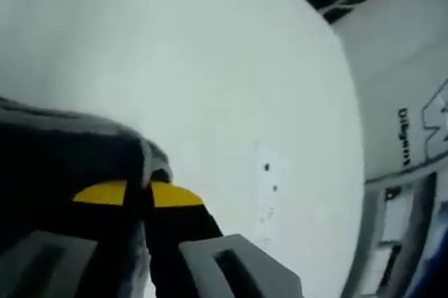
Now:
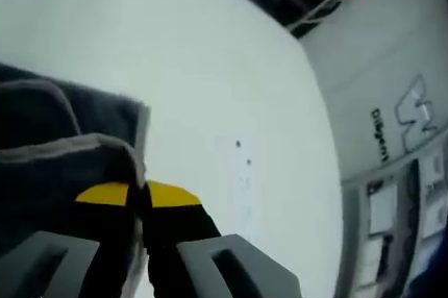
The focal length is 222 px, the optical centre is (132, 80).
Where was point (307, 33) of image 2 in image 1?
[341, 19]
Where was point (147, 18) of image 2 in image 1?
[171, 9]
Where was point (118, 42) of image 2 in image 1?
[133, 43]
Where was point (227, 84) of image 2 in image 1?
[263, 91]
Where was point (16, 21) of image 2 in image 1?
[7, 24]
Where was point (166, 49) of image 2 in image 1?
[193, 49]
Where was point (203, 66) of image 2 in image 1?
[237, 69]
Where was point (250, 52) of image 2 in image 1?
[289, 47]
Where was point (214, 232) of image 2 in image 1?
on the gripper
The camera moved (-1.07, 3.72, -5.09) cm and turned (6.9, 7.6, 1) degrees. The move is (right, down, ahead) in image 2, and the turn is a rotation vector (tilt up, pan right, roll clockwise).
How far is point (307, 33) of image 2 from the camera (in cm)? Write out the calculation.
Same point in image 1: (341, 19)
Lens distortion: too large to triangulate
Estimated depth ≈ 194.8 cm
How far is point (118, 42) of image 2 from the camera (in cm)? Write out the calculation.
Same point in image 1: (133, 43)
Lens distortion: small
With the camera's turn undone = (133, 43) rotated by (-6.9, -7.6, -1) degrees = (103, 70)
Parallax in y = 70 − 42 = 28 px
Pixels from centre = 70 − 80 = -10 px
Depth = (focal length × move down − pixels from centre × move ahead) / parallax = (222 × 3.72 − (-10) × (-5.09)) / 28 = (825.84 − 50.9) / 28 = 774.94 / 28 = 27.7 cm
